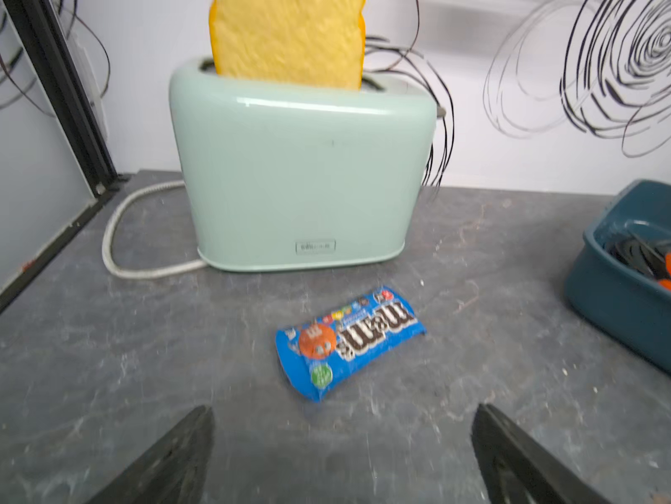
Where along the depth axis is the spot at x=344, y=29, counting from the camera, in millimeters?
The spot at x=344, y=29 sits about 199 millimeters away.
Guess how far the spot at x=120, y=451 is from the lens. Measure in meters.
Its depth is about 0.172 meters.
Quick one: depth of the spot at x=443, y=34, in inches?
It's about 16.6 inches away.
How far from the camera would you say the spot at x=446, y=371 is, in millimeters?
The spot at x=446, y=371 sits about 232 millimeters away.
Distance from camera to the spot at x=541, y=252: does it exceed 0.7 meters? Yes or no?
no
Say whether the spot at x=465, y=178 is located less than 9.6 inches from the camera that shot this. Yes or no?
no
